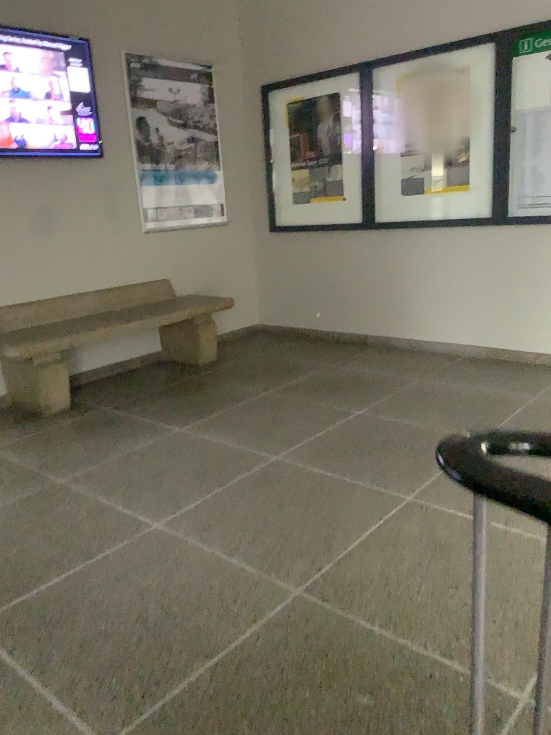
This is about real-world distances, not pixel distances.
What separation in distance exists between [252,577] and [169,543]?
38cm

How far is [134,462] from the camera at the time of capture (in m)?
2.89

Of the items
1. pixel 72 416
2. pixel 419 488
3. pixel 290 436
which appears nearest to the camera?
pixel 419 488

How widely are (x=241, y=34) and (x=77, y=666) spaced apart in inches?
189

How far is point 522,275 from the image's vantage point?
3.87 metres

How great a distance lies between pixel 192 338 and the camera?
439 centimetres

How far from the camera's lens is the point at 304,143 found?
4.73m

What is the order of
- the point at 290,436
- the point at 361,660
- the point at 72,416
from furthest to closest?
the point at 72,416 → the point at 290,436 → the point at 361,660

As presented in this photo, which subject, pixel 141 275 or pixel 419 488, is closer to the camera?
pixel 419 488

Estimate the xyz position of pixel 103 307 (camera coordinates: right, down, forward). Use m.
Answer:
(-1.17, -0.36, 4.18)

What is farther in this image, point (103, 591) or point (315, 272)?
point (315, 272)

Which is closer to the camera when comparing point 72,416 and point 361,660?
point 361,660

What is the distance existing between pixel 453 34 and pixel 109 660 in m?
3.91

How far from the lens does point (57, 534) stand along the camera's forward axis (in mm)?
2270

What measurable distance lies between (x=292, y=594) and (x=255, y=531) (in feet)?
1.31

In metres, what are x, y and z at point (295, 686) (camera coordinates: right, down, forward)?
(0.05, 0.80, 1.49)

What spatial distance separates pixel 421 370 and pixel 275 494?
1.87 m

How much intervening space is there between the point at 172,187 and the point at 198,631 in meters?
3.65

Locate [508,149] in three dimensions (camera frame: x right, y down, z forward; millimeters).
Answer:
(1432, -1287, 3740)

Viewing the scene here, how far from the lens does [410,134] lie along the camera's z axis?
4137 millimetres

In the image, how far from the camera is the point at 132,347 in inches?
174

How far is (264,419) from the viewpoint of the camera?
3336 millimetres

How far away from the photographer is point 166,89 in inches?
177
